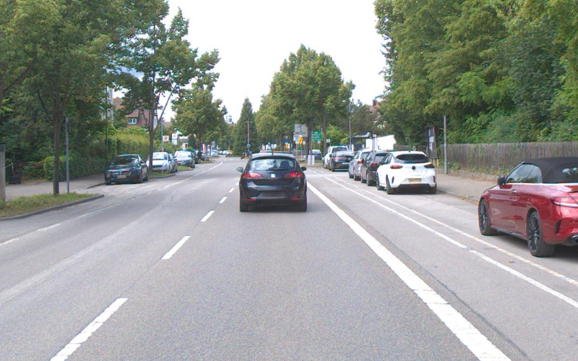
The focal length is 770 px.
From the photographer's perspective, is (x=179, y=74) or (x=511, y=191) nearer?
(x=511, y=191)

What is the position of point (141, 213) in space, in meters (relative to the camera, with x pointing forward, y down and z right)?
(19.96, 0.80, -3.83)

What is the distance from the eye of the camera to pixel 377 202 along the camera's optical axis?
75.0ft

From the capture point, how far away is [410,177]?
26.4 metres

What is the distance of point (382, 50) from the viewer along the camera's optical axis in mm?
61160

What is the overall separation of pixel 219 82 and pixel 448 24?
15260mm

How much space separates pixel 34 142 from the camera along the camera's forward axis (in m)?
46.2

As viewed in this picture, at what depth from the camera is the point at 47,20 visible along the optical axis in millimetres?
16952

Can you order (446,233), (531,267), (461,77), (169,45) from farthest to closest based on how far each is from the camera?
(169,45) → (461,77) → (446,233) → (531,267)

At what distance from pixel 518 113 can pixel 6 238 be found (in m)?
22.6

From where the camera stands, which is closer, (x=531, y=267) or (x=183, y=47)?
(x=531, y=267)

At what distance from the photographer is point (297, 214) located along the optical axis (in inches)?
732

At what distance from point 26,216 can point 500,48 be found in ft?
57.1

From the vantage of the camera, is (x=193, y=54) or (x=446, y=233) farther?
(x=193, y=54)

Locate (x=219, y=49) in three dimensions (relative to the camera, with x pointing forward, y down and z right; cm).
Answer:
(4963, -816, -456)

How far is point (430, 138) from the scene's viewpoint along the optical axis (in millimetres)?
43090

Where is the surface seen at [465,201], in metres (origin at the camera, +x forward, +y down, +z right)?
(22.92, 0.60, 5.28)

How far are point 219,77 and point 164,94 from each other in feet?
13.2

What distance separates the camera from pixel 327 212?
1925 centimetres

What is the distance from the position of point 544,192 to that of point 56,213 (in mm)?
14142

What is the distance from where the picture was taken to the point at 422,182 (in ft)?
86.0

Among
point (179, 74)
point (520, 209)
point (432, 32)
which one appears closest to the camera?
point (520, 209)

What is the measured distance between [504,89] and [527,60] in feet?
16.2
